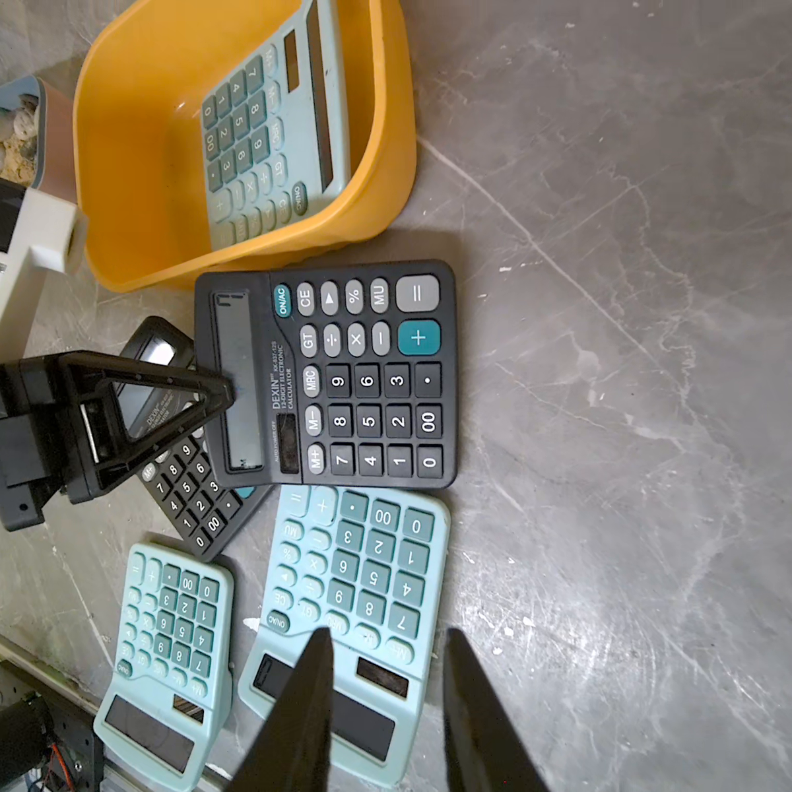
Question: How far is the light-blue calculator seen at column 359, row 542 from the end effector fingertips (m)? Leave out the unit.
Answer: 0.18

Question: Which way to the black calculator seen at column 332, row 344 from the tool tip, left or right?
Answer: left

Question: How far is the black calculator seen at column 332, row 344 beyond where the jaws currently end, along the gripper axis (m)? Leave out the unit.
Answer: 0.19

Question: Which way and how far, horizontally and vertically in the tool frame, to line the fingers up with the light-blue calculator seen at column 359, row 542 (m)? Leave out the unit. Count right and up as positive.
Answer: -0.01, -0.11

